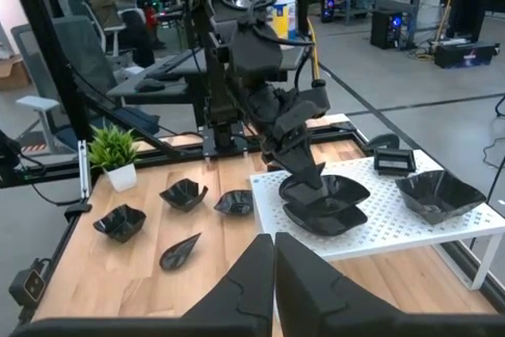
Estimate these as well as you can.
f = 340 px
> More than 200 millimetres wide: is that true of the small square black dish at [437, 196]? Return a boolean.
false
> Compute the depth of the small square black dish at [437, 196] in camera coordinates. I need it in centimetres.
approx. 48.1 centimetres
